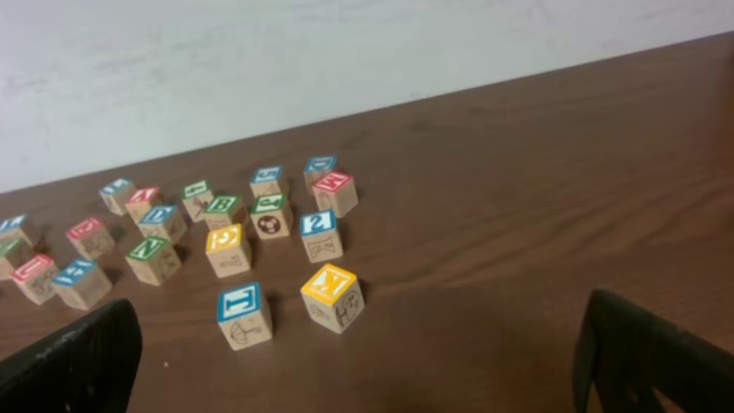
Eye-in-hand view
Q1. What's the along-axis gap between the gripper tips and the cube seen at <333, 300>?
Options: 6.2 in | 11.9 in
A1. 6.2 in

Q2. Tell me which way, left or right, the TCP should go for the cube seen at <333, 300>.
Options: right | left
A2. left

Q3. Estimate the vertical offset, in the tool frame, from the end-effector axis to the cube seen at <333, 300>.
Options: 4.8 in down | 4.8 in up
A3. 4.8 in down

